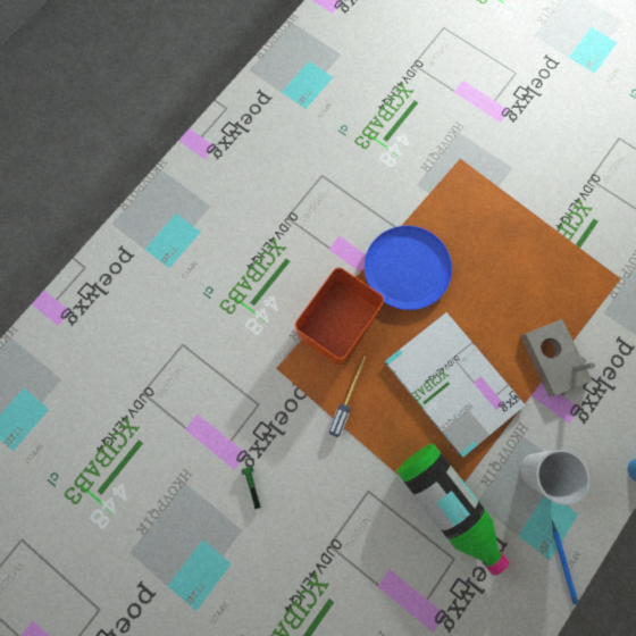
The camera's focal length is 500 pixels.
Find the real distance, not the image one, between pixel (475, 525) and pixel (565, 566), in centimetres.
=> 16.6 centimeters.
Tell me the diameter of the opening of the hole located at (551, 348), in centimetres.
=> 3.1 centimeters.
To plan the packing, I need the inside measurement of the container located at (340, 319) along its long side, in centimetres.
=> 10.9 centimeters.
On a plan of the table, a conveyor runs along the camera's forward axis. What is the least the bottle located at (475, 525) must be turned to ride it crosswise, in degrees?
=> 53 degrees.
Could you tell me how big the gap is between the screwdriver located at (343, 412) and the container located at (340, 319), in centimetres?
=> 1.9 centimeters.
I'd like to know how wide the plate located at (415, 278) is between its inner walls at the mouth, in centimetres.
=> 13.6 centimeters.
